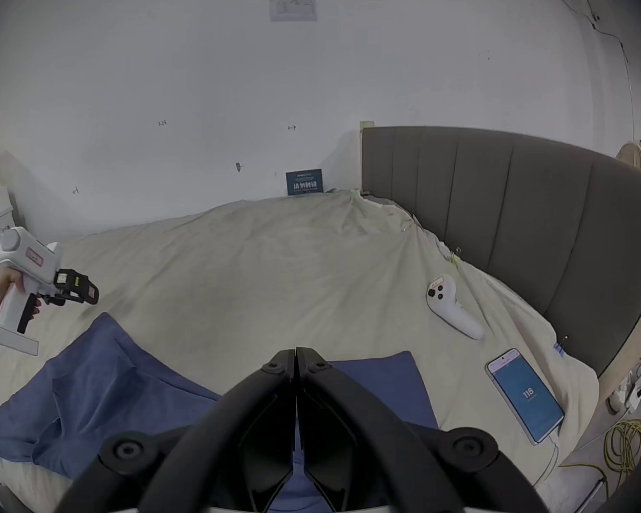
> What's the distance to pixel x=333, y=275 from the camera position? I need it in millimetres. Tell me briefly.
The camera is separated from pixel x=333, y=275 by 494 mm.
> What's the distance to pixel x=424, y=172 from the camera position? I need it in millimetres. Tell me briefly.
The camera is separated from pixel x=424, y=172 by 602 mm.
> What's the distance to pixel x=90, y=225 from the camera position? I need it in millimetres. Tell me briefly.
The camera is separated from pixel x=90, y=225 by 927 mm.
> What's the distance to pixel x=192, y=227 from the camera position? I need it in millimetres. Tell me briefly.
The camera is separated from pixel x=192, y=227 by 820 mm.
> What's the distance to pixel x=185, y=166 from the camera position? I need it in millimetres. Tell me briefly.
The camera is separated from pixel x=185, y=166 by 966 mm.
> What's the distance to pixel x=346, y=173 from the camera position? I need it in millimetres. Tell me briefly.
The camera is separated from pixel x=346, y=173 by 1176 mm.
